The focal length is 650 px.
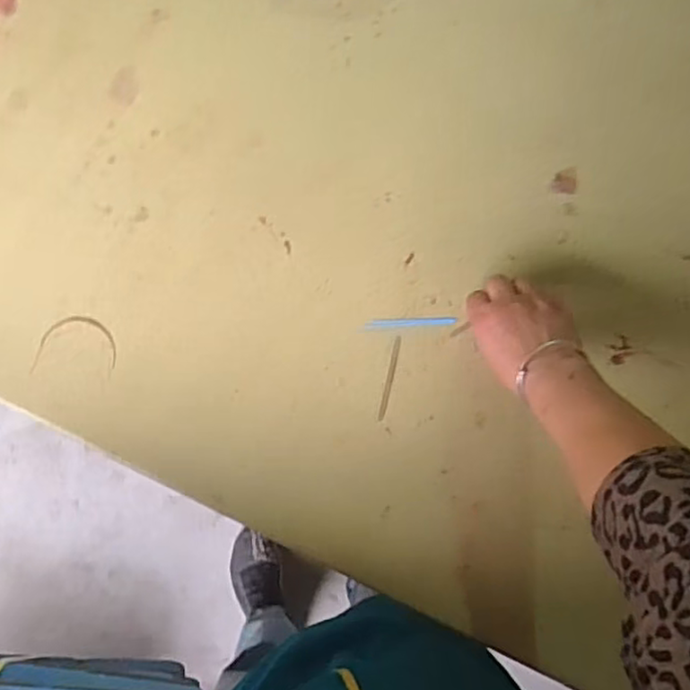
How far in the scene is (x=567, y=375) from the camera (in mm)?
520

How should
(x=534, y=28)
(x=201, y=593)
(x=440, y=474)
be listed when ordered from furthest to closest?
(x=201, y=593) > (x=534, y=28) > (x=440, y=474)

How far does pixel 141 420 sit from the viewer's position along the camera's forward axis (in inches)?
26.17

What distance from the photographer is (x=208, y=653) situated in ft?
4.169

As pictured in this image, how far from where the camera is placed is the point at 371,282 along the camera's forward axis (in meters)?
0.678

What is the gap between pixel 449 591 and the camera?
2.103ft

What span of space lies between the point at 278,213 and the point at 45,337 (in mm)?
271

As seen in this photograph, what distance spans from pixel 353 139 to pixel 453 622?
50.3cm

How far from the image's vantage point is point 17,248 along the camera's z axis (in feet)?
2.221

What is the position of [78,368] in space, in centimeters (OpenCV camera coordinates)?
(-27.1, 2.4, 66.0)

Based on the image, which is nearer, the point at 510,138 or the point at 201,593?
the point at 510,138

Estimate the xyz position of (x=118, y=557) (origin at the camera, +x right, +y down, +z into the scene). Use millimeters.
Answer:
(-463, 436, 1331)

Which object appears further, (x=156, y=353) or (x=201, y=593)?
(x=201, y=593)

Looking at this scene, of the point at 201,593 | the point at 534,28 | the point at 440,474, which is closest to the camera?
the point at 440,474

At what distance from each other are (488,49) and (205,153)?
33.1 centimetres

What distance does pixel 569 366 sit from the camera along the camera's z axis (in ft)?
1.734

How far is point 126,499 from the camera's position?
52.85 inches

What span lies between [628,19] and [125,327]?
64.3cm

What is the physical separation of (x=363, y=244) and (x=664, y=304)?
325mm

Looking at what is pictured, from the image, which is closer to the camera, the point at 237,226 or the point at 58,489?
the point at 237,226

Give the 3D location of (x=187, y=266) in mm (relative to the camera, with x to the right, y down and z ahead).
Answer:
(-164, -82, 674)

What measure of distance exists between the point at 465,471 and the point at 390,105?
39.4 cm

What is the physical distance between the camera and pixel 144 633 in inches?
51.28
